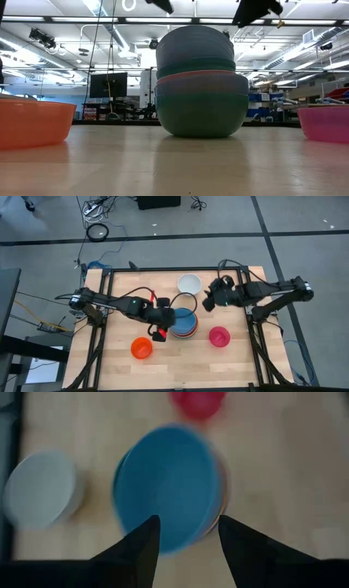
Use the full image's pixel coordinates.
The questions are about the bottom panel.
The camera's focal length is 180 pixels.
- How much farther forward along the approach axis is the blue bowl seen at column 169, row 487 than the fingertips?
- 13.3 centimetres
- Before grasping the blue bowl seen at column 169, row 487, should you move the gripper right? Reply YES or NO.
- NO
